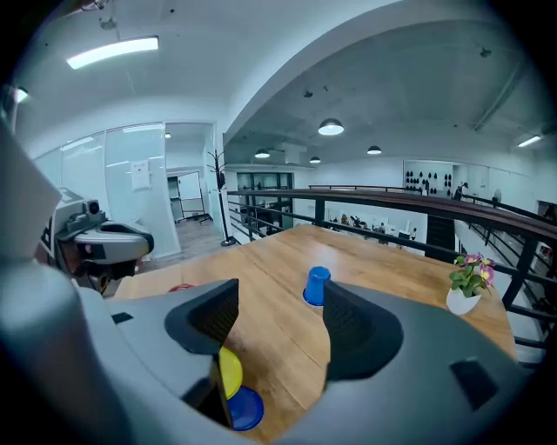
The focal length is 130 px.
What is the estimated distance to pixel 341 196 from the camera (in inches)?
29.09

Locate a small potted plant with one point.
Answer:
[467,286]

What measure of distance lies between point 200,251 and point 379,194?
2.619 m

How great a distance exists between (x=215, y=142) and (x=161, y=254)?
227.7cm

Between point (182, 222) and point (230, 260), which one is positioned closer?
point (230, 260)

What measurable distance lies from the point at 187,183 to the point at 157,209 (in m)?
2.686

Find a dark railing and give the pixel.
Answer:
[392,208]

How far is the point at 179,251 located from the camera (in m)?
2.073

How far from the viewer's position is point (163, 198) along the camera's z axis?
1.774 meters

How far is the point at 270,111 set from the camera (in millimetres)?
3164

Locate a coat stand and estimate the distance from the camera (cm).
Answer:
(227,242), 243.2 cm

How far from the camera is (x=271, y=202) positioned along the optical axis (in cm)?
706.8

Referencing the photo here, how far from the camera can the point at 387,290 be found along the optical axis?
266 millimetres

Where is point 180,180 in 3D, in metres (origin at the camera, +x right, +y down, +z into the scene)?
(-3.495, -1.396, 3.959)

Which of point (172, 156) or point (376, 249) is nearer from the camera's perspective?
point (376, 249)

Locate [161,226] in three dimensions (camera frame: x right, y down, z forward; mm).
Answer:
(-2015, 118, 1823)

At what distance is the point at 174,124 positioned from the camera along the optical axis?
1.686 meters

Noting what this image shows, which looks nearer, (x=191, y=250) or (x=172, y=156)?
(x=191, y=250)

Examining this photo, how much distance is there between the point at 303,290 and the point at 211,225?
12.946ft

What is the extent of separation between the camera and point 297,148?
514.7 centimetres
